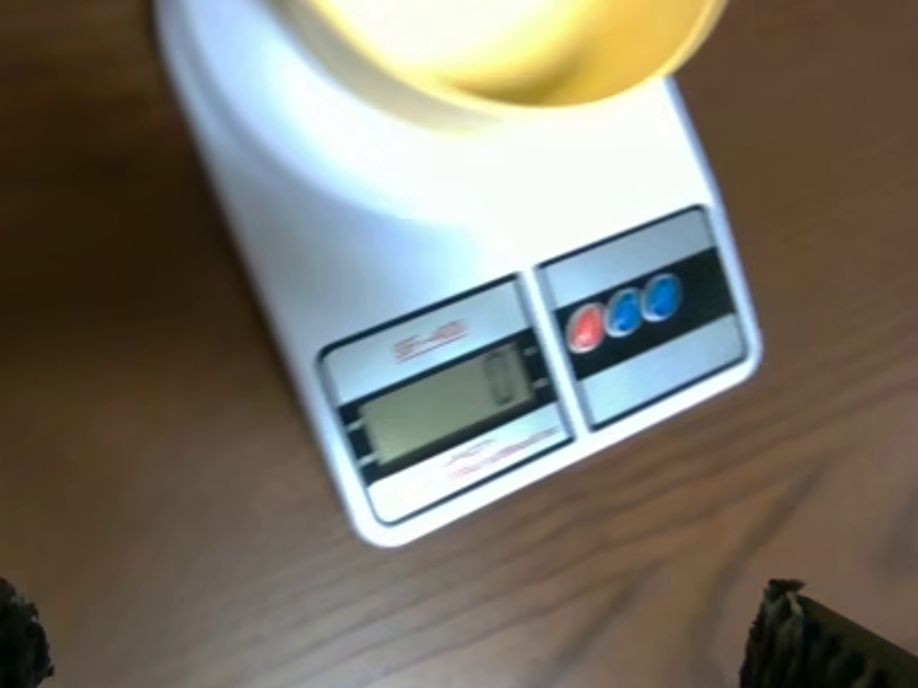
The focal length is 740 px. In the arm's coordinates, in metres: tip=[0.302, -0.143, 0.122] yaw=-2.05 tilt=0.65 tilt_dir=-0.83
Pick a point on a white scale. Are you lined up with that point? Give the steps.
White scale: pixel (497, 274)
Where the gripper would land if lowered straight down: (283, 550)
Offset right in the picture ~ 0.059 m
Offset up in the picture ~ 0.081 m
Picture right, in the arm's axes = (cos(yaw), sin(yaw)) = (cos(-2.05), sin(-2.05)) = (-0.461, -0.887)
Picture up, in the arm's axes = (-sin(yaw), cos(yaw)) = (0.887, -0.461)
Move = offset right * picture right + offset up * picture up = 0.059 * (-0.461, -0.887) + 0.081 * (0.887, -0.461) = (0.045, -0.090) m
Goal = tip + move = (0.302, -0.143) + (0.045, -0.090) = (0.347, -0.233) m
Distance to move = sqrt(0.045**2 + (-0.090)**2) = 0.101 m
Lined up (within 0.02 m)? 0.101 >= 0.02, so no
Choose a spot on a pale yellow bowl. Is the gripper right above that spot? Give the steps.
Pale yellow bowl: pixel (468, 39)
Where the gripper would land if lowered straight down: (283, 550)
Offset right in the picture ~ 0.042 m
Offset up in the picture ~ 0.144 m
Picture right, in the arm's axes = (cos(yaw), sin(yaw)) = (cos(-2.05), sin(-2.05)) = (-0.461, -0.887)
Picture up, in the arm's axes = (-sin(yaw), cos(yaw)) = (0.887, -0.461)
Move = offset right * picture right + offset up * picture up = 0.042 * (-0.461, -0.887) + 0.144 * (0.887, -0.461) = (0.108, -0.104) m
Goal = tip + move = (0.302, -0.143) + (0.108, -0.104) = (0.410, -0.247) m
Distance to move = sqrt(0.108**2 + (-0.104)**2) = 0.150 m
Lined up (within 0.02 m)? 0.150 >= 0.02, so no
